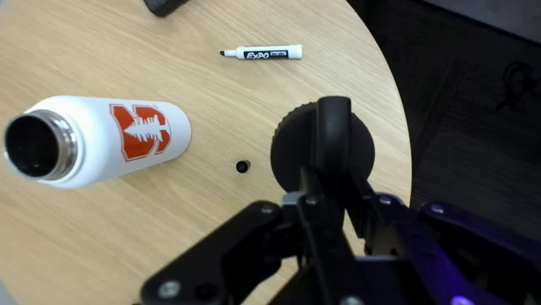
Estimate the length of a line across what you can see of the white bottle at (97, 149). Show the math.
True size ≈ 8.4 cm
Endpoints: (97, 98), (97, 181)
Size in pixels = 181 - 98 = 83 px
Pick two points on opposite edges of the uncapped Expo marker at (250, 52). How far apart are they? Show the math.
True size ≈ 11.8 cm
Endpoints: (220, 52), (302, 52)
Size in pixels = 302 - 220 = 82 px
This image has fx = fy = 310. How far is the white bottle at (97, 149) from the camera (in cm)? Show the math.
Distance from the camera = focal length × true size / size in pixels = 310 × 8.4 / 83 = 31.4 cm
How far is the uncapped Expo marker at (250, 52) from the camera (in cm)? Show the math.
Distance from the camera = focal length × true size / size in pixels = 310 × 11.8 / 82 = 44.6 cm
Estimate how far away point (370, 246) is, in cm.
13.0
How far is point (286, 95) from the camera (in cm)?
45.0
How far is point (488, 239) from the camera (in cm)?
10.1
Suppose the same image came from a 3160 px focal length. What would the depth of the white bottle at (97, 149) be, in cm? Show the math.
Distance from the camera = focal length × true size / size in pixels = 3160 × 8.4 / 83 = 319.8 cm
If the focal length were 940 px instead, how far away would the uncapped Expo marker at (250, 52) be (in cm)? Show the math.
Distance from the camera = focal length × true size / size in pixels = 940 × 11.8 / 82 = 135.3 cm
